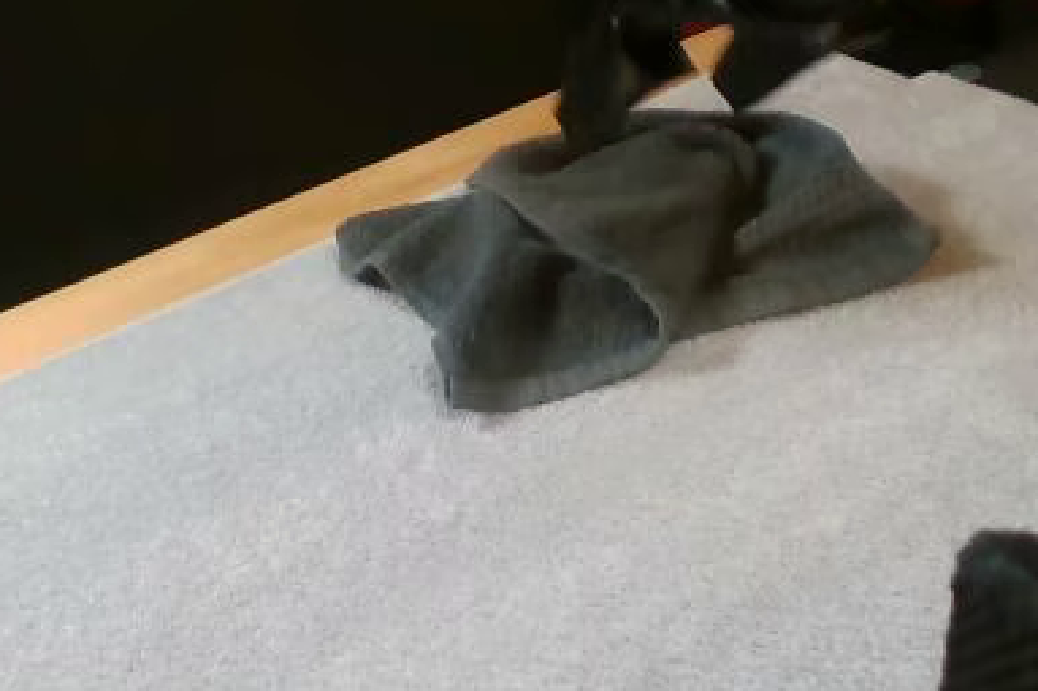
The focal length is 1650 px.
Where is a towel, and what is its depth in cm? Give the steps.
Pixel: (570, 264)
Opposite edges: (422, 313), (854, 162)
Span in the image = √((854 - 422)² + (313 - 162)²) = 458 px
True span ≈ 20.2 cm
Depth = focal length × true span / span in the image = 1650 × 20.2 / 458 = 72.8 cm
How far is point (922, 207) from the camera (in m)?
0.730
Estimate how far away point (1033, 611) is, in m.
0.087
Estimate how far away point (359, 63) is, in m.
1.452
